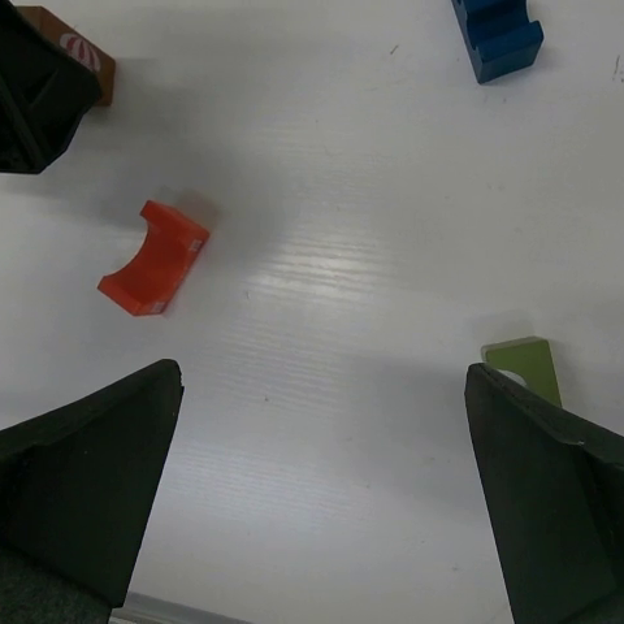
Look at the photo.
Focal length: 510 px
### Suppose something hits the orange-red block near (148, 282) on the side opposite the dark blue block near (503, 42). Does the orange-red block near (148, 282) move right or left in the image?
Right.

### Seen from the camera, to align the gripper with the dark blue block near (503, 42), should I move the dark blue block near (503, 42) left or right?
Left.

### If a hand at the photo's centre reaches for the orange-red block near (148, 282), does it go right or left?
Left.

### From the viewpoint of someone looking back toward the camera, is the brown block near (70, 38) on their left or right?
Right.

